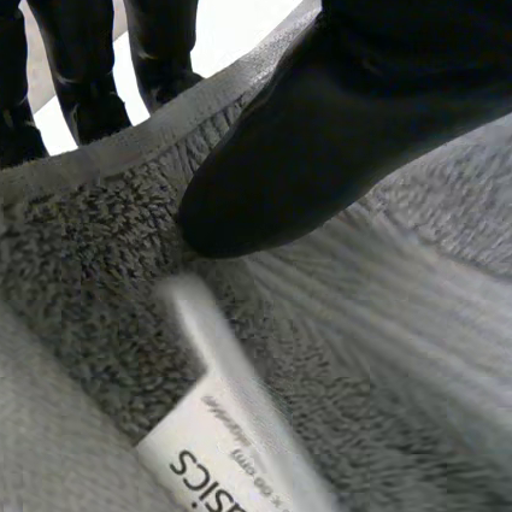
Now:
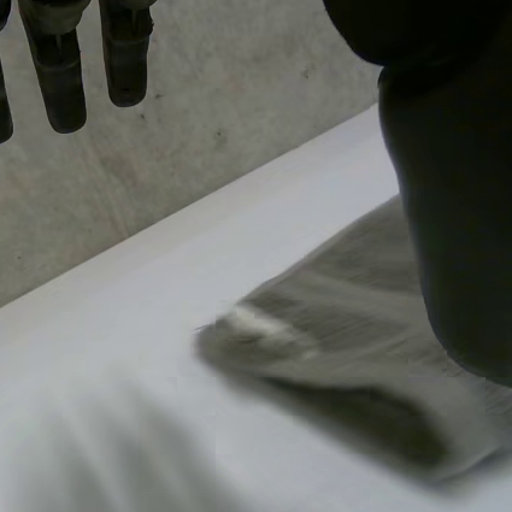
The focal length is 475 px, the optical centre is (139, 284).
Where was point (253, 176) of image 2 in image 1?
out of view
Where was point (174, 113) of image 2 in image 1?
out of view
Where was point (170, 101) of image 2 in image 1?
out of view
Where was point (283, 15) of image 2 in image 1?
out of view
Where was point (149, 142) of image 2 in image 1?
out of view
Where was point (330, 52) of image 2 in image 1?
out of view
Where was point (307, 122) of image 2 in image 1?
out of view
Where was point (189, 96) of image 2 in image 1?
out of view
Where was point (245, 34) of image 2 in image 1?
out of view
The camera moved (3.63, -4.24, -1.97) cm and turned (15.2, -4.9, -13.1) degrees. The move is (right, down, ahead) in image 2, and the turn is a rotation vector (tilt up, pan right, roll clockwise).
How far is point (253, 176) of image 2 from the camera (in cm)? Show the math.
In image 1: out of view, so can't triangulate
Estimated depth: about 74.3 cm
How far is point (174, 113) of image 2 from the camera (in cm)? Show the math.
In image 1: out of view, so can't triangulate
Estimated depth: about 72.1 cm
